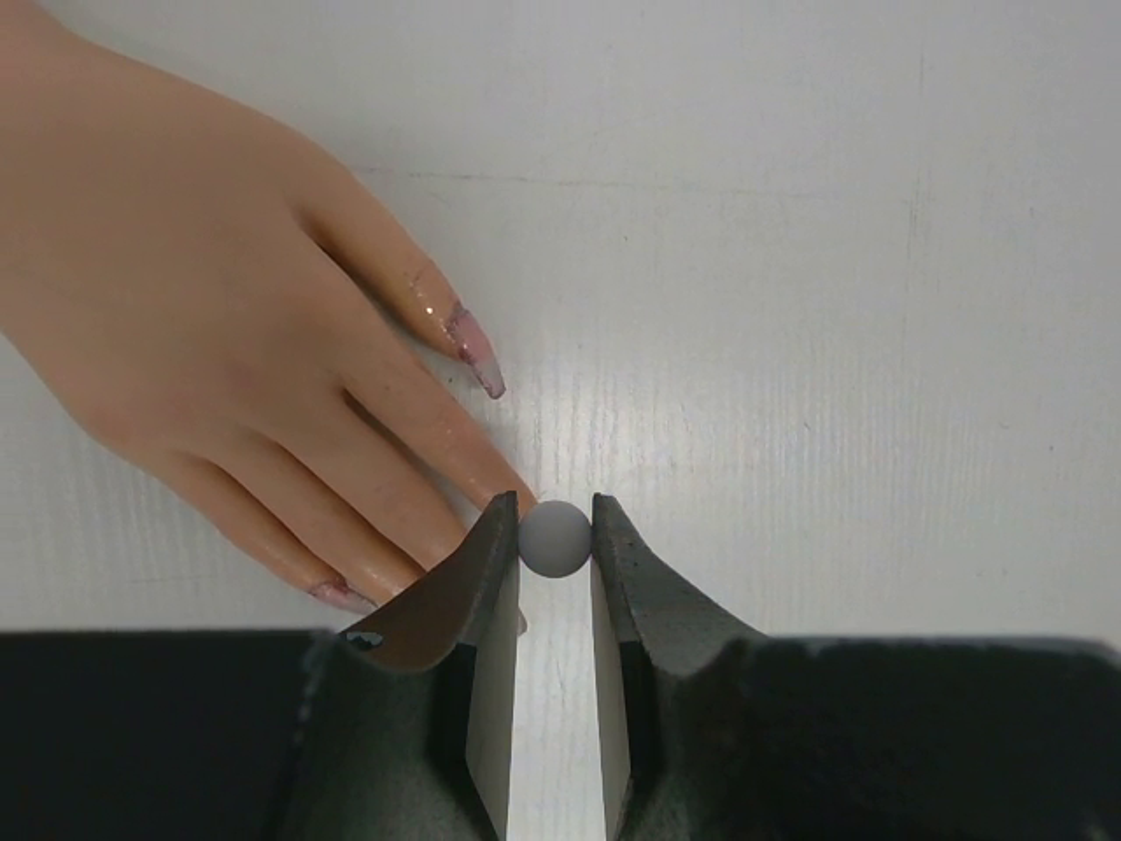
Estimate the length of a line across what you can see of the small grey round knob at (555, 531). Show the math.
Actual size ≈ 1.5 cm
Edge pixels: (555, 501), (555, 579)
Size in the image = 579 - 501 = 78 px
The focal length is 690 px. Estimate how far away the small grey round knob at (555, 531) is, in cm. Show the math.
Distance = focal length × actual size / size in the image = 690 × 1.5 / 78 = 13.3 cm
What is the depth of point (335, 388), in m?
0.17
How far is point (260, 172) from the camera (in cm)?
15.5
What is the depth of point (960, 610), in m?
0.25
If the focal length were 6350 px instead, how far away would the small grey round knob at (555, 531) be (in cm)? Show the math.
Distance = focal length × actual size / size in the image = 6350 × 1.5 / 78 = 122.1 cm
